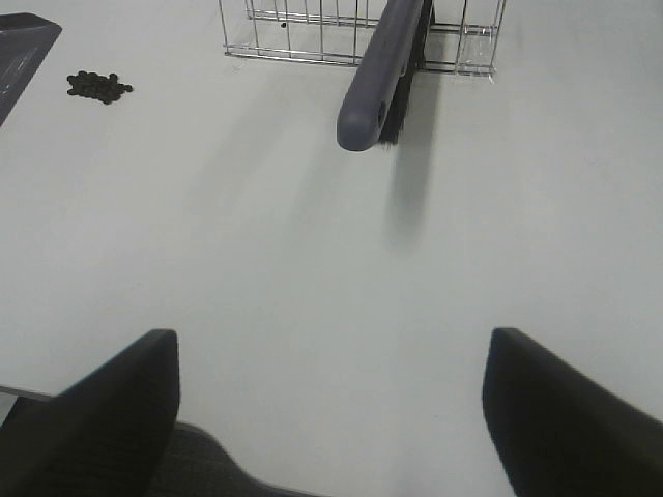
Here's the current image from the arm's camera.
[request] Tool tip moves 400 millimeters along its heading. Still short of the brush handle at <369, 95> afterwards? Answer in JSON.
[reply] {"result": false}
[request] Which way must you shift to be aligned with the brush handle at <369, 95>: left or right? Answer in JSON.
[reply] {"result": "right"}
